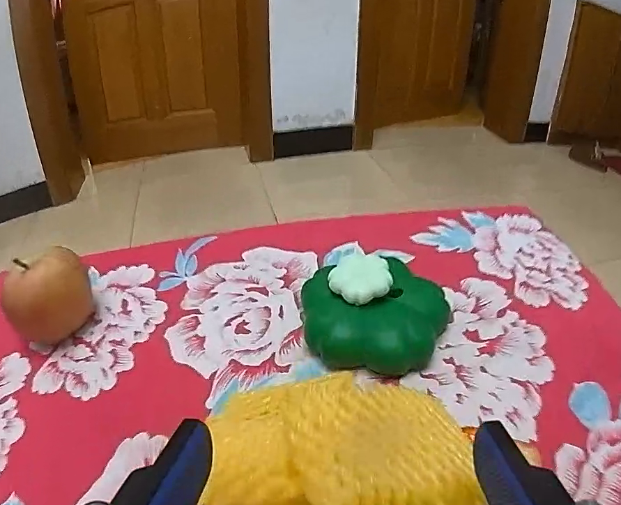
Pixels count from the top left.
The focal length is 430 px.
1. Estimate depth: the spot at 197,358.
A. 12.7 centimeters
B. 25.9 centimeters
B
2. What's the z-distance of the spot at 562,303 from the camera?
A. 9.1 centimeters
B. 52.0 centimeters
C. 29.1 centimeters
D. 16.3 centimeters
C
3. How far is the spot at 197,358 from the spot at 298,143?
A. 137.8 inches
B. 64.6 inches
B
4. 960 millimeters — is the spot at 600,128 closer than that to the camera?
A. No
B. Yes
A
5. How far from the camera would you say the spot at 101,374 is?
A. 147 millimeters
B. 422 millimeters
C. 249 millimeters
C
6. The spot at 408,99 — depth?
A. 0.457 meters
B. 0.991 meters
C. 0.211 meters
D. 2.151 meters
D
